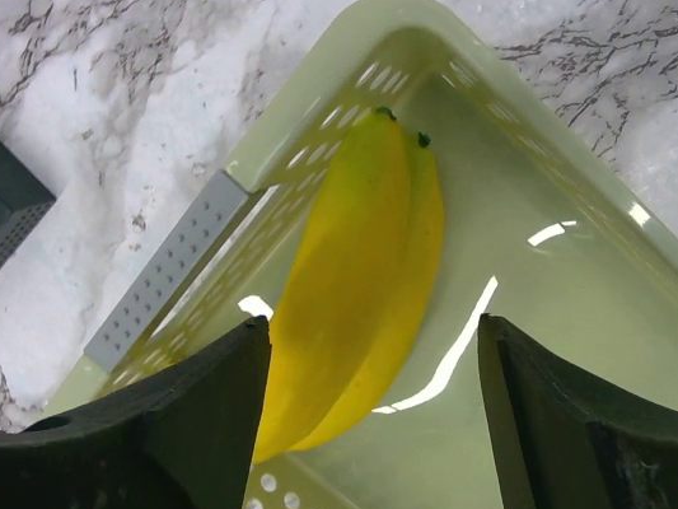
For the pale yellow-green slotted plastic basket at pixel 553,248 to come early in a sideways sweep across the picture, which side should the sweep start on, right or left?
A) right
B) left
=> A) right
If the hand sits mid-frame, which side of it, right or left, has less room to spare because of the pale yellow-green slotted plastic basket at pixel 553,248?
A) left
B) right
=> B) right
